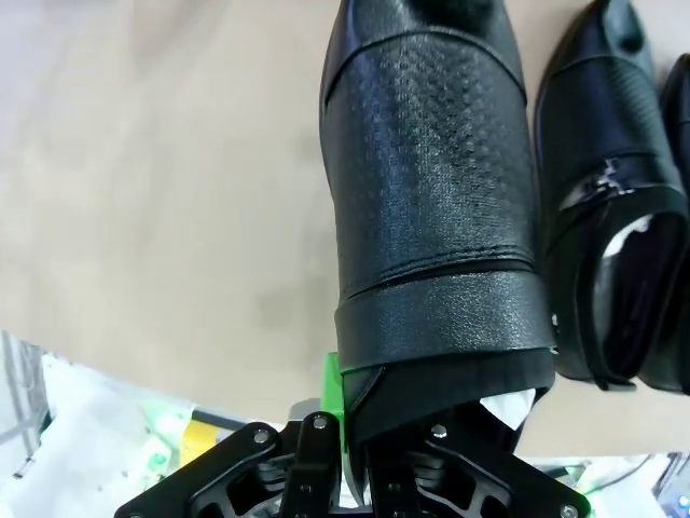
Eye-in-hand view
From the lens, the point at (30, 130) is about 231 mm away.
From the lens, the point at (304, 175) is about 246 mm away.
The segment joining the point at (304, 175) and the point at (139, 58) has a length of 150 mm.
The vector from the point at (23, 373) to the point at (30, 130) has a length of 1663 mm.
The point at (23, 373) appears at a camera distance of 1259 mm.
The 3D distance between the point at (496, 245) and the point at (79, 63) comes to 310 mm.
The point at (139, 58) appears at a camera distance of 223 mm.
